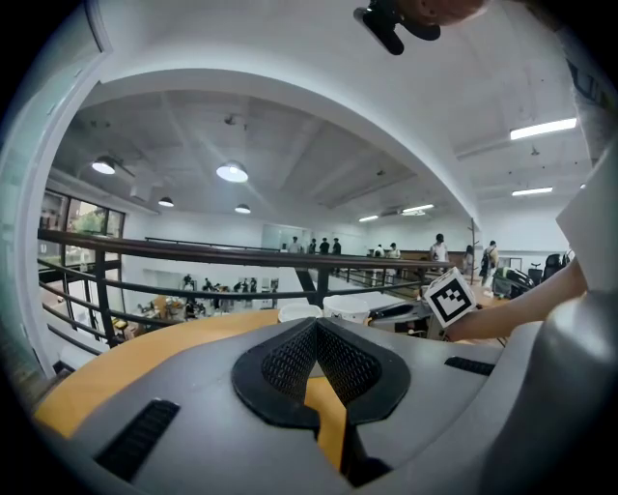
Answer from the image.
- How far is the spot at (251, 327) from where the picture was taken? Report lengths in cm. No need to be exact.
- 43 centimeters.
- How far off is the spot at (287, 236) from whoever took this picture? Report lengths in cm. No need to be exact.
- 595 centimeters.
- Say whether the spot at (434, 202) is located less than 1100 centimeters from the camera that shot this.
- Yep.
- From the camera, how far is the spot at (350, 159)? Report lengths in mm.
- 3284 millimeters.
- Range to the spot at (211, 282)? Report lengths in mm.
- 5054 millimeters.
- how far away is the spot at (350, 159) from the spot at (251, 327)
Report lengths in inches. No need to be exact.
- 155 inches.
